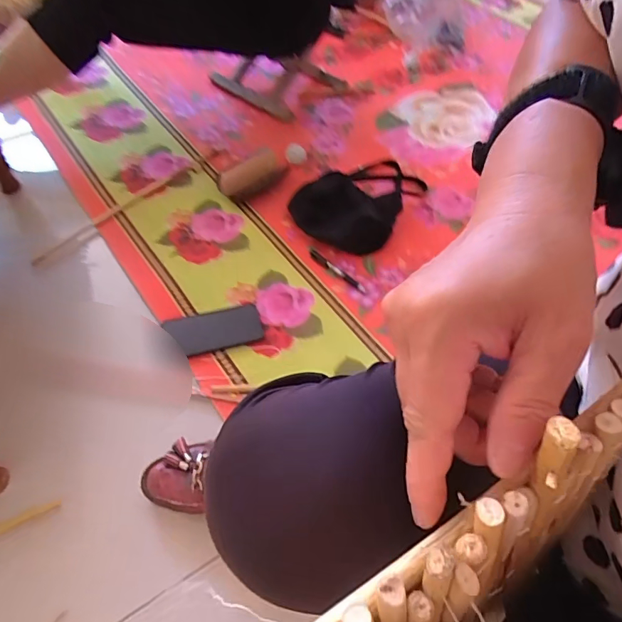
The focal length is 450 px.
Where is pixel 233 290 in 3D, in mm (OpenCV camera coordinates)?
(-141, -38, 814)

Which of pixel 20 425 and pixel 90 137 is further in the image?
pixel 90 137

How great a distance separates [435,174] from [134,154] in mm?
685

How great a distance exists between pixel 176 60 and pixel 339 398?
122.2 cm

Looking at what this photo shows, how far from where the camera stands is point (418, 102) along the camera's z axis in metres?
1.186

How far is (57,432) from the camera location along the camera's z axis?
806mm

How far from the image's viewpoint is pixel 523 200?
0.186 m

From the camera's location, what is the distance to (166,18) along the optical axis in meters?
1.030

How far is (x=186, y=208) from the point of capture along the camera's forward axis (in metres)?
0.923

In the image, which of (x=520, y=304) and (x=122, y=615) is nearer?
(x=520, y=304)

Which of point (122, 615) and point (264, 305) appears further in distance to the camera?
point (264, 305)

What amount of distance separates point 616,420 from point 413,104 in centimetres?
116.9

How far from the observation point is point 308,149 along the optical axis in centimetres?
103.5

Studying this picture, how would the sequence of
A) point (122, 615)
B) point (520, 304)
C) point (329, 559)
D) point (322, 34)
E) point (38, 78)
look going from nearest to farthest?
1. point (520, 304)
2. point (329, 559)
3. point (122, 615)
4. point (38, 78)
5. point (322, 34)

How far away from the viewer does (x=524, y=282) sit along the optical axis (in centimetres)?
16.2

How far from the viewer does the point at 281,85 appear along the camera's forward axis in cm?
115.9

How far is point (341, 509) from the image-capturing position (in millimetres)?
208

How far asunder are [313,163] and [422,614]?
3.215 ft

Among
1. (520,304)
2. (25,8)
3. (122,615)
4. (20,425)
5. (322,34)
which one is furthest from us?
(322,34)

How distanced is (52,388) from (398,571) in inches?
33.71

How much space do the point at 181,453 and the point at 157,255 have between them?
393 millimetres

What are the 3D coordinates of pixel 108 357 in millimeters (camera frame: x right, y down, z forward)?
(-426, 98, 939)

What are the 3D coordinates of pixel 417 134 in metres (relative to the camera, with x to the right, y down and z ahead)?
(0.267, -0.445, 1.123)
